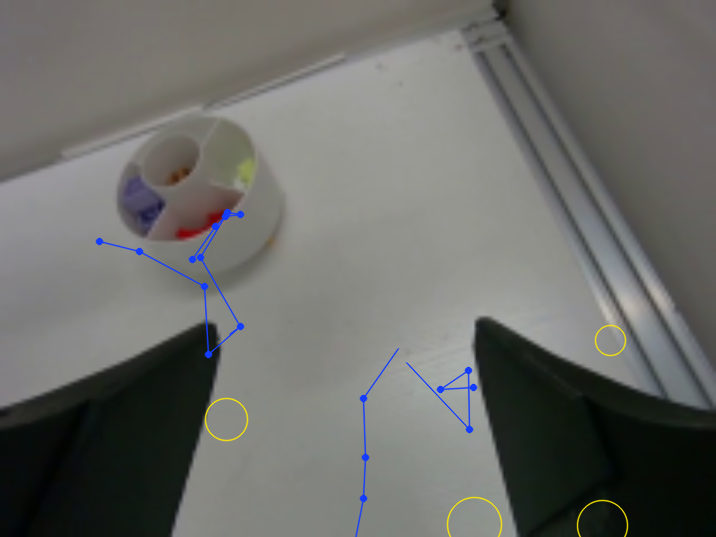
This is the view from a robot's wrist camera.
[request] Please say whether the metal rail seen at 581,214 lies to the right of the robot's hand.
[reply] Yes.
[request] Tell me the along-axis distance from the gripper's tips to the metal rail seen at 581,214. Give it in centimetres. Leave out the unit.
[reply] 24.8
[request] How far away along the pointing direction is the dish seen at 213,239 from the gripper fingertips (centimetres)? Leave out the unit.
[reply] 20.2
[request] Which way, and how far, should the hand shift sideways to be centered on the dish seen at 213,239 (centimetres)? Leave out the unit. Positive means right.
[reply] -12.9
